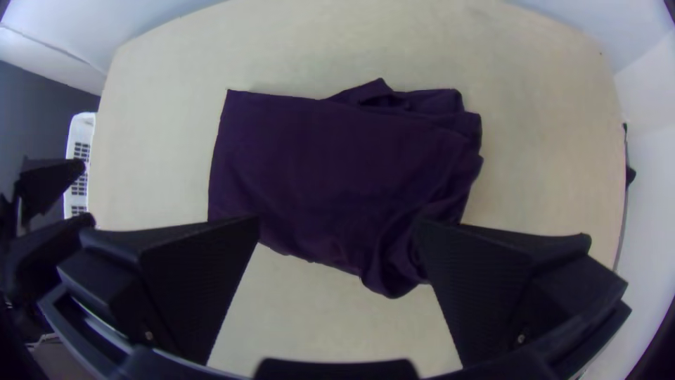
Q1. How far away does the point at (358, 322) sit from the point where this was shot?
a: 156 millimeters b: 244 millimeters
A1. b

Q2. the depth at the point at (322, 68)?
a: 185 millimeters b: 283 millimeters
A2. b

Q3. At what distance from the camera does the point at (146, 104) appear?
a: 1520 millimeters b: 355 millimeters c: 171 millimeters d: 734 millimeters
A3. b

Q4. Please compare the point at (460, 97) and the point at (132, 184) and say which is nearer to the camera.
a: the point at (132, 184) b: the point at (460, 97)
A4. b

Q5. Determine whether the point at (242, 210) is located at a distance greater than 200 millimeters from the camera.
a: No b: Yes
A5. b

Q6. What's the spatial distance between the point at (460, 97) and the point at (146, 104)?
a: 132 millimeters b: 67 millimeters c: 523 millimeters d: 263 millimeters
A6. c

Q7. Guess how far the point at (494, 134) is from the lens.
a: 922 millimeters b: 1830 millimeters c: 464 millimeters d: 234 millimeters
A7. d

